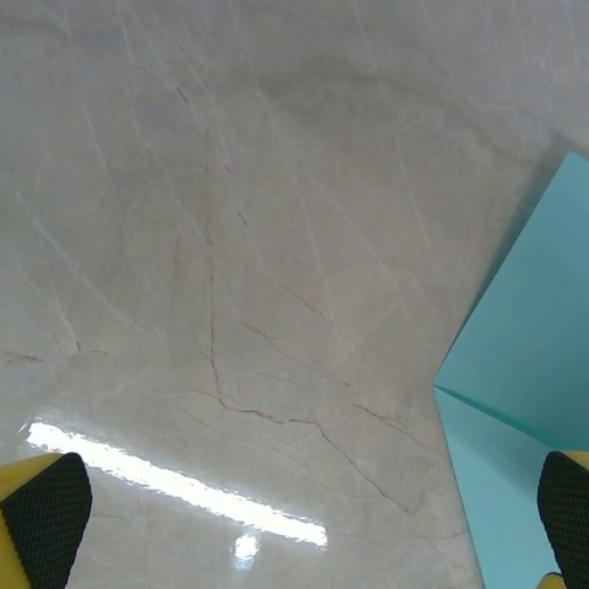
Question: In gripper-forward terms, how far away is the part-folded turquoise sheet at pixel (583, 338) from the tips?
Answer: Still 4.1 in.

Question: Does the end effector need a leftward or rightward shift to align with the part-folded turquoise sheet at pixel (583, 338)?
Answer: Going by the photo, right.

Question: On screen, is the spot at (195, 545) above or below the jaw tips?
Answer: The spot at (195, 545) appears below the jaw tips in the camera image.

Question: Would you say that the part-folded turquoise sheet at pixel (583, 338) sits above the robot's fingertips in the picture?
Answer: Yes.

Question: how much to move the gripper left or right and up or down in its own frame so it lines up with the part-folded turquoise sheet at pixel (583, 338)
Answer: You'd move 4.5 in to the right and 1.2 in down.

